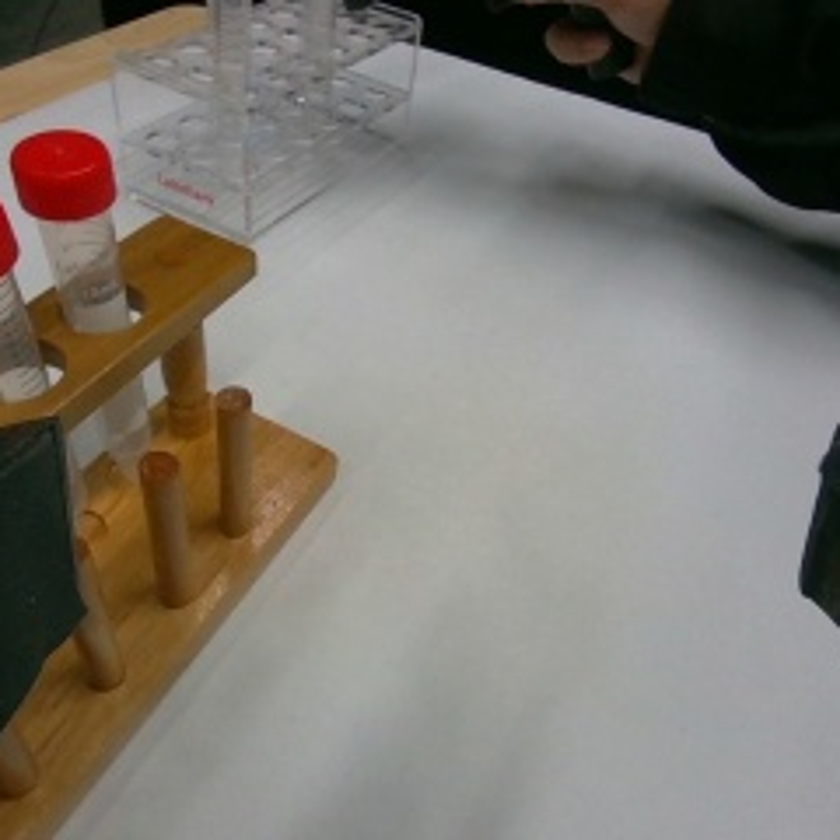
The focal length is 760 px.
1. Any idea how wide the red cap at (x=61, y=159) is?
Around 0.8 inches.
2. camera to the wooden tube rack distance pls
Around 8.5 inches.
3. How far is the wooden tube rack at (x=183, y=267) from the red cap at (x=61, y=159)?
Around 2.3 inches.
